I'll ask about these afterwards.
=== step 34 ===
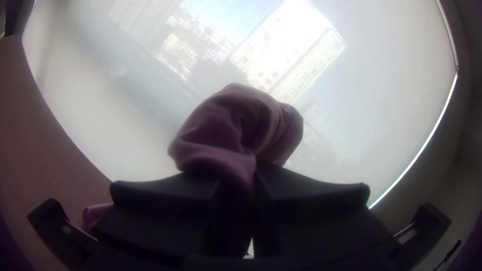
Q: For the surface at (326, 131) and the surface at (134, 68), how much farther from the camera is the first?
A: 5.1 cm
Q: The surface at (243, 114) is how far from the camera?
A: 8.3 cm
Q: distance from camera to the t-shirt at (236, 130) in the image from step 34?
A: 7.8 cm
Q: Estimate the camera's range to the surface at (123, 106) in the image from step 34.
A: 34.7 cm
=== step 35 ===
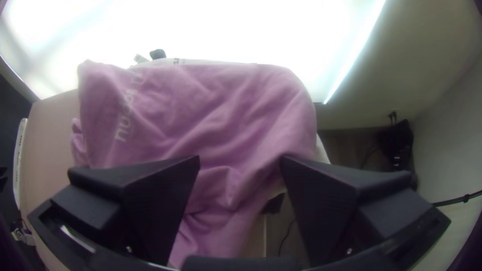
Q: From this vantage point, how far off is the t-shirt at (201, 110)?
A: 16.0 cm
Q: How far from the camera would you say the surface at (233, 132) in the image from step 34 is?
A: 7.7 cm
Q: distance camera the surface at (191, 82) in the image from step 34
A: 33.5 cm
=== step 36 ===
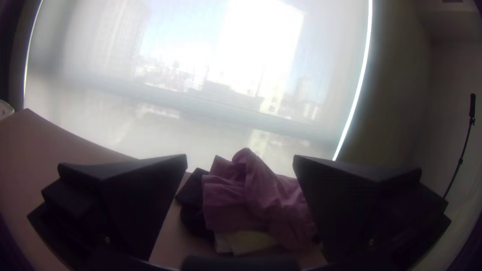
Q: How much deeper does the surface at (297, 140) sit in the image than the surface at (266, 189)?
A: 35.9 cm
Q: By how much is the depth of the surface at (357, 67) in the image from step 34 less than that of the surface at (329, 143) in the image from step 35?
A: 76.1 cm
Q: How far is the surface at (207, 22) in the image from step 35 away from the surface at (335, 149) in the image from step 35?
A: 111.1 cm
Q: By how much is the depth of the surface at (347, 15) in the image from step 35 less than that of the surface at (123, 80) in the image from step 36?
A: 19.5 cm
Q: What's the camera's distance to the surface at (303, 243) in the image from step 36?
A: 29.4 cm
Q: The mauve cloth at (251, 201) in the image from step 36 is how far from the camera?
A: 27.0 cm
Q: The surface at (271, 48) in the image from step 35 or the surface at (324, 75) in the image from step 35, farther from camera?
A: the surface at (324, 75) in the image from step 35
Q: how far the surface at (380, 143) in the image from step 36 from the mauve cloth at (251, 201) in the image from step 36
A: 60.9 cm
